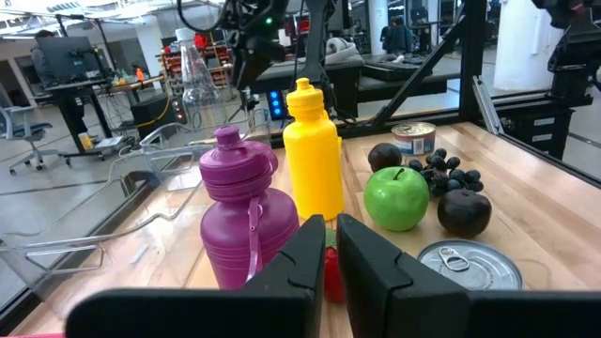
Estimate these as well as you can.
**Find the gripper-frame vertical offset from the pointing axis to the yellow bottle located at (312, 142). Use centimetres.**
The gripper's vertical error to the yellow bottle located at (312, 142), expressed in its own frame, is 4cm down.

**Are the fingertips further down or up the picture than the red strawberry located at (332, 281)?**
The fingertips are further up in the picture.

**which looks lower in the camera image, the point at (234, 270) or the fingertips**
The point at (234, 270) is lower in the camera image.

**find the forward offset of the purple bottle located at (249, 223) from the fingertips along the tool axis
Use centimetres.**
8cm along the approach axis.

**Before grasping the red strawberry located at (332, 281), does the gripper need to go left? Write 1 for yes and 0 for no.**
0

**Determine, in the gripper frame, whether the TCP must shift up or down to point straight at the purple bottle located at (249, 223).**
In the gripper frame, pointing straight at the purple bottle located at (249, 223) requires the gripper to move down.

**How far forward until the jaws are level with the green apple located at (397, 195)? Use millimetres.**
The green apple located at (397, 195): 232mm.

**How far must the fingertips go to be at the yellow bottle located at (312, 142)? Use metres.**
That's about 0.28m.

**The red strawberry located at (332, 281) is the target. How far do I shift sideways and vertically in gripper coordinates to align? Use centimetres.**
In the gripper's own frame, pointing the fingers straight at the red strawberry located at (332, 281) calls for a shift of 2cm to the right and 14cm down.

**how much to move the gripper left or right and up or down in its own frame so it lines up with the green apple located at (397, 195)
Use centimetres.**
To line the gripper up with the green apple located at (397, 195) in its own frame, it should move 10cm to the right and 9cm down.

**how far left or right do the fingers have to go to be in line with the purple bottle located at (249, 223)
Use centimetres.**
5cm to the left, roughly.

